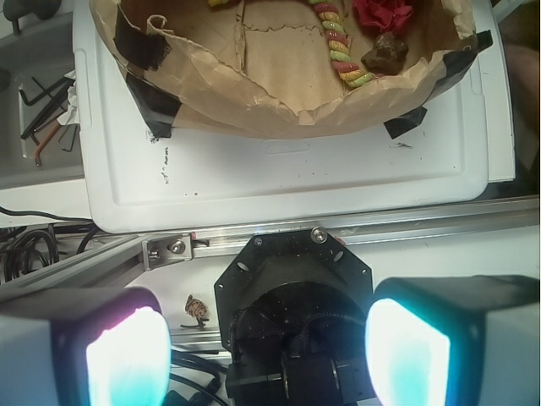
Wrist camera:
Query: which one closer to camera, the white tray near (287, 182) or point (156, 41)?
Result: point (156, 41)
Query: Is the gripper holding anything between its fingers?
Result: No, nothing is held.
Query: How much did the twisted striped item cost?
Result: Can't tell from the photo.
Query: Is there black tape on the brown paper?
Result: Yes, in several places.
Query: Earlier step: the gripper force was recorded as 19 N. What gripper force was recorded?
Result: 19 N.
